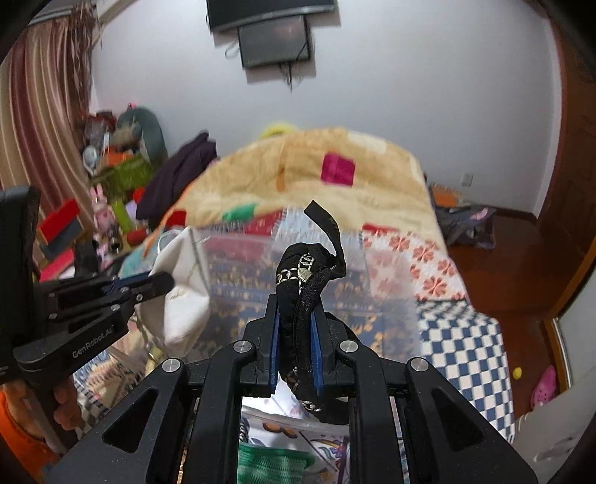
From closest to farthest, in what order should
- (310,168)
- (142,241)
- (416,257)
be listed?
(416,257)
(310,168)
(142,241)

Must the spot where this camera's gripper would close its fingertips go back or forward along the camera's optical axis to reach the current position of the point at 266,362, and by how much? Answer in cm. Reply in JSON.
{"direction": "back", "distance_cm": 5.8}

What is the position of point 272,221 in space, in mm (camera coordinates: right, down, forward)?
(-33, -44, 399)

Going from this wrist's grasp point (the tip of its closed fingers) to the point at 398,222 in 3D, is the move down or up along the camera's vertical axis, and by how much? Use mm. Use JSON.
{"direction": "up", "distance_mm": 90}

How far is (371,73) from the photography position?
37.67 inches

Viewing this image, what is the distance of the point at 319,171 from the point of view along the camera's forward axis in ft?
1.851

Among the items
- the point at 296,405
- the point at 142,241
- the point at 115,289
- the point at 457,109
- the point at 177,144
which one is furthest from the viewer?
the point at 177,144

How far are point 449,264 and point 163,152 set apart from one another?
5.991 feet

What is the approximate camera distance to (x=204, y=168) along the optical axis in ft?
2.547

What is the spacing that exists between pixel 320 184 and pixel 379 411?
0.544 m

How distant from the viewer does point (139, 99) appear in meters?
1.211

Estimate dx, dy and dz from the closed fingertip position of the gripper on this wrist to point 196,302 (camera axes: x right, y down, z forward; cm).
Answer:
(-7.8, 0.8, 4.3)

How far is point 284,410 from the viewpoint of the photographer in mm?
158

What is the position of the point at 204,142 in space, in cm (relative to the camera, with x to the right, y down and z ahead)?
(-35.8, -43.4, 83.9)

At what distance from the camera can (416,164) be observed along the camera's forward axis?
59.1cm

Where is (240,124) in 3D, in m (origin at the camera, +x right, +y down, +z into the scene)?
(-0.325, -0.785, 1.309)

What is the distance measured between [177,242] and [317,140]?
1.760 feet

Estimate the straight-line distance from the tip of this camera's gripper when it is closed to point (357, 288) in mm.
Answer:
123

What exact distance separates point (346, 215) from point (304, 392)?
41.1 cm

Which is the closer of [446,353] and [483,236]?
[446,353]

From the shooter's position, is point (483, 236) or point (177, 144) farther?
point (177, 144)

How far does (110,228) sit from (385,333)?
116.1 centimetres

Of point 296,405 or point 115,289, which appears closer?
point 115,289

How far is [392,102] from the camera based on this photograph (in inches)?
40.86

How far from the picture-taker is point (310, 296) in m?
0.107

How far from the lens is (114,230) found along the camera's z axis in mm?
847

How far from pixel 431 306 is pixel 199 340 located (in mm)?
297
